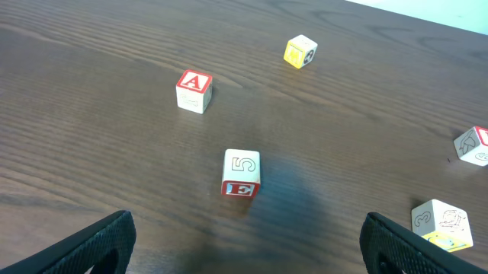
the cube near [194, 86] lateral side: left
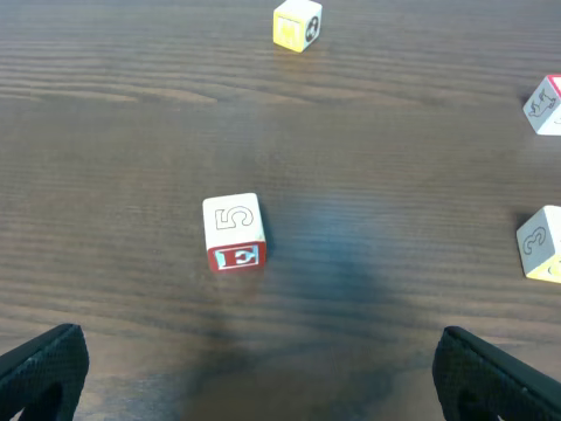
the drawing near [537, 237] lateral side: right
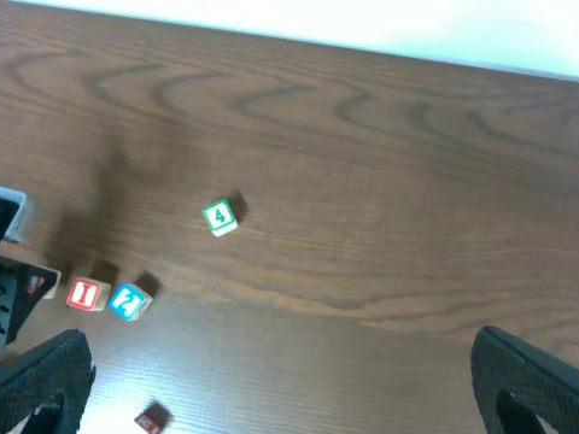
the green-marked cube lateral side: left
